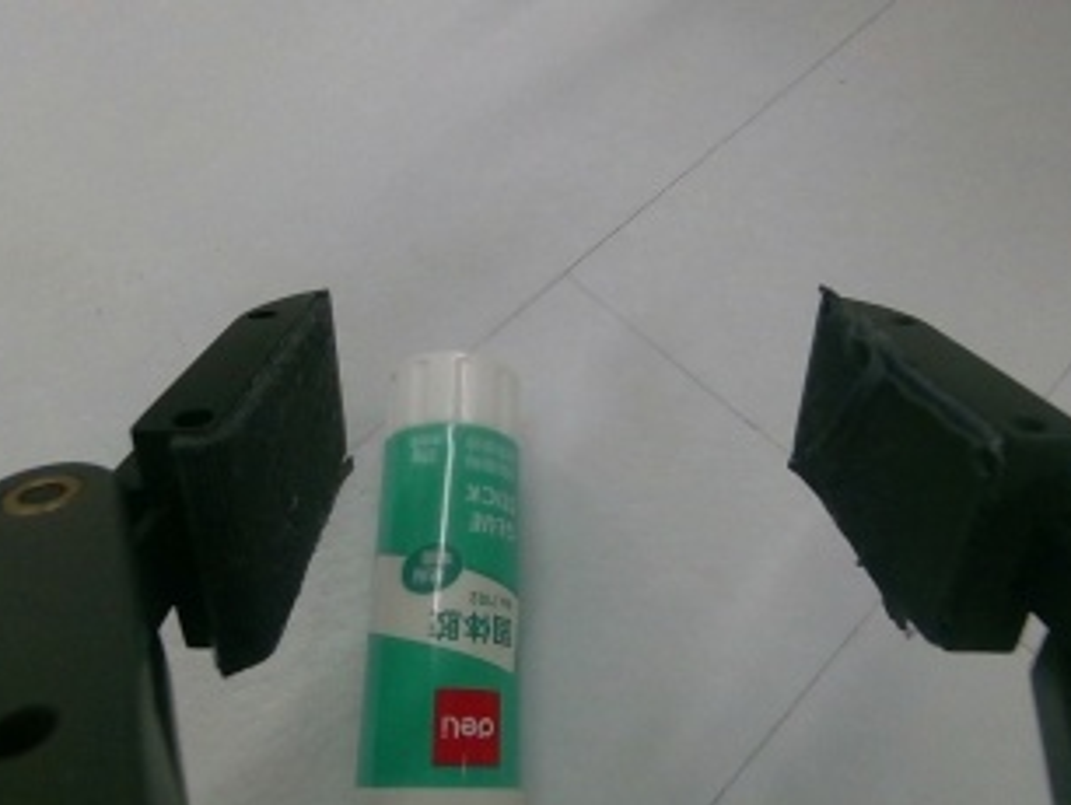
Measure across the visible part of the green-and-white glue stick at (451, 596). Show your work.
Real size ≈ 2.2 cm
Endpoints: (376, 596), (516, 596)
Size in pixels = 516 - 376 = 140 px
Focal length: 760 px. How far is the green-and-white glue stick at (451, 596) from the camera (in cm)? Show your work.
Depth = focal length · real size / size in pixels = 760 · 2.2 / 140 = 11.9 cm
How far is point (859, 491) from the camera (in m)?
0.099
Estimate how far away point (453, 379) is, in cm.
13.4
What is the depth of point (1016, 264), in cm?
16.9
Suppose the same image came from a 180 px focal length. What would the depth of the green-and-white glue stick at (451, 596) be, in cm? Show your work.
Depth = focal length · real size / size in pixels = 180 · 2.2 / 140 = 2.8 cm
